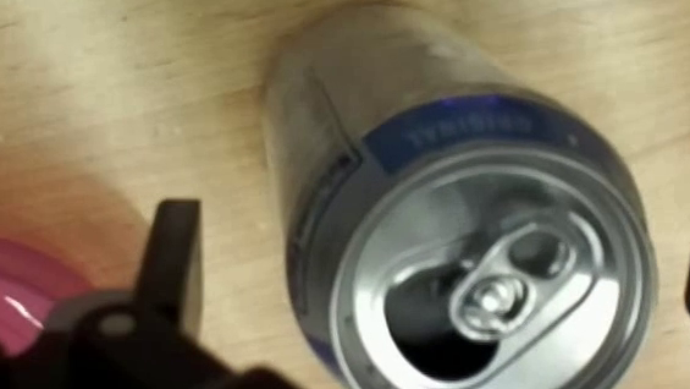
Out of point 464,115 and point 44,300, which one is the farther away?
Options: point 464,115 | point 44,300
point 44,300
Point 603,291 and point 60,349: which of them is farther from the lens?
Options: point 60,349 | point 603,291
point 603,291
Is point 519,177 more in the foreground than point 217,252?
Options: No | Yes
Yes
I'd like to know the distance between point 519,177 and the upright silver-and-blue aluminium can @ 468,233.
Options: 12 millimeters | 25 millimeters
12 millimeters
